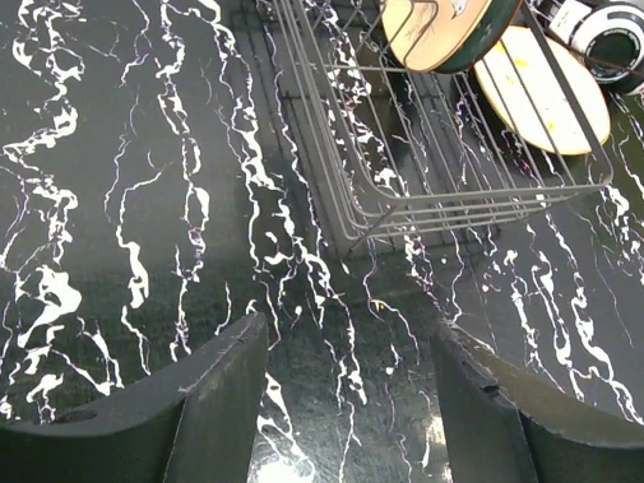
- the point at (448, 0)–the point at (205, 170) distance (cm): 28.7
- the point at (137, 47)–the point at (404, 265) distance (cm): 31.9
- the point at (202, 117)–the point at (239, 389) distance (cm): 39.0
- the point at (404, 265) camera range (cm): 45.8
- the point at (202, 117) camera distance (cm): 46.4
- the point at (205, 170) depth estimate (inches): 17.4
